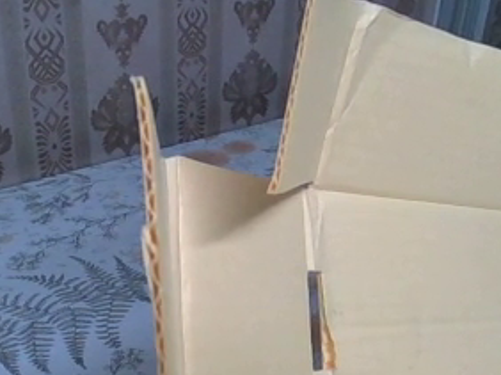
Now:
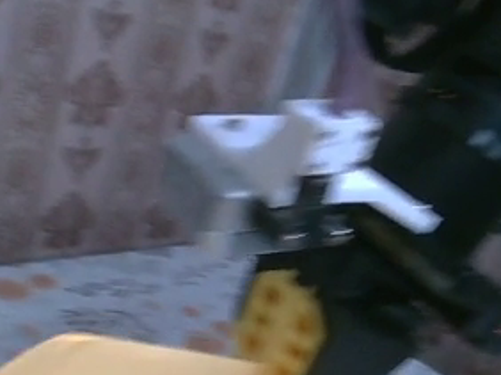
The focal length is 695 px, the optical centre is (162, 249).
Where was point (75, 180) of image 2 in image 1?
[251, 38]
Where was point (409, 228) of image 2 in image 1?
out of view
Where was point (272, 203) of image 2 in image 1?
moved
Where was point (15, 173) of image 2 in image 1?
[188, 40]
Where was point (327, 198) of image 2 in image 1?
moved
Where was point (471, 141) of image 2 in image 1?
moved
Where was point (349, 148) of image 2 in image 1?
moved
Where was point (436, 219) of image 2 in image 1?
out of view
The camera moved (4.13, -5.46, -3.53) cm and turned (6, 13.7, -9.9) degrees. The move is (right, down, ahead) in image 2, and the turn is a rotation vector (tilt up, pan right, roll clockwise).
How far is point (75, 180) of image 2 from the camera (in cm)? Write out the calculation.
Match in image 1: (251, 38)
Lens distortion: small
Corrected for the turn = (251, 38) rotated by (-6, -13.7, 9.9) degrees = (112, 120)
Parallax in y = 120 - 180 = -60 px
Pixels from centre = 120 - 249 = -129 px
Depth = (focal length * move down - pixels from centre * move ahead) / parallax = (695 * (-5.46) - (-129) * (-3.53)) / (-60) = (-3794.7 - 455.37) / (-60) = -4250.07 / (-60) = 70.8 cm
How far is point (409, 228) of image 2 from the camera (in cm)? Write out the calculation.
Match in image 1: out of view, so can't triangulate
Depth by eye: about 22.7 cm
